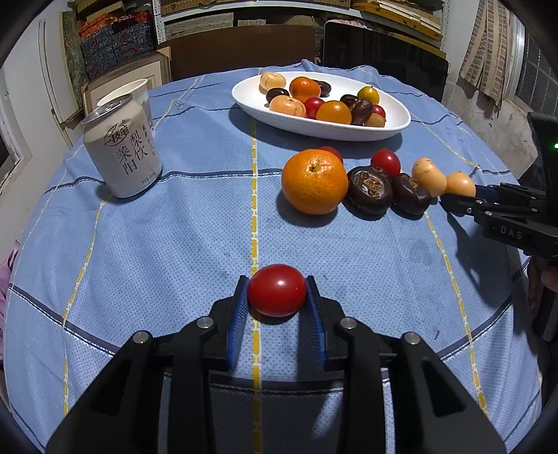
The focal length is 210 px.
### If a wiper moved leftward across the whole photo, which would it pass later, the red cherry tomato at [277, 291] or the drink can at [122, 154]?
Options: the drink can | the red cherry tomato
the drink can

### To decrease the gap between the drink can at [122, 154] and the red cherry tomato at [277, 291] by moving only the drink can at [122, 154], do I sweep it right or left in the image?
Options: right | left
right

